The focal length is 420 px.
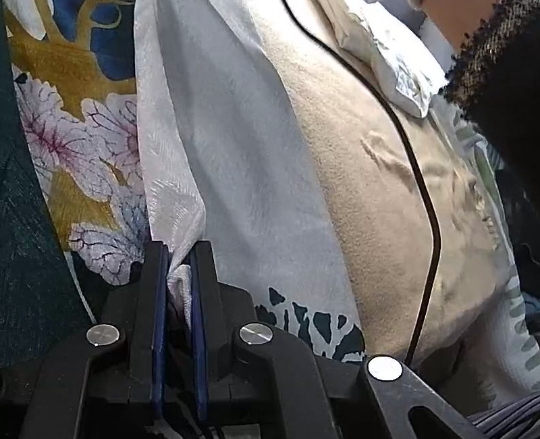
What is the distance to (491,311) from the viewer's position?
27.30 inches

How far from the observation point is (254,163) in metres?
0.18

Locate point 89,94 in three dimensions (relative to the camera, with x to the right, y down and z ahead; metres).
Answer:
(-0.060, -0.041, 0.125)

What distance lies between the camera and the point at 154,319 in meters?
0.09

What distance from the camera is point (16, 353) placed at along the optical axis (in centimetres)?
7.7

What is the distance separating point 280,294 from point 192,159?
0.06 meters

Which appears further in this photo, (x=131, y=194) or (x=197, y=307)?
(x=131, y=194)

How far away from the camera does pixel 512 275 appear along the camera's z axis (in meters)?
0.69

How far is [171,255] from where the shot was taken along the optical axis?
11.9 centimetres

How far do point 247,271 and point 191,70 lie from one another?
0.284 ft

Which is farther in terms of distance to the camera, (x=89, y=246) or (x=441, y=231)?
(x=441, y=231)

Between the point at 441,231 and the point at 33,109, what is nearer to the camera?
the point at 33,109

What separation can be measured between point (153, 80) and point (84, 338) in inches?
3.88

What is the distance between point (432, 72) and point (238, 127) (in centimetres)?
44.8

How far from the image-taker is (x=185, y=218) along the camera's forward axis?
0.13 metres

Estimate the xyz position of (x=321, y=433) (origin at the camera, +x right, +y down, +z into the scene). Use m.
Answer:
(0.010, 0.033, 0.059)

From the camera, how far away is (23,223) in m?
0.09

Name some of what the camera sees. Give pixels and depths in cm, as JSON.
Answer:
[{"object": "beige blanket", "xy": [376, 116], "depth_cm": 35.4}, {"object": "white underside", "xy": [227, 75], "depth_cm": 18.1}]
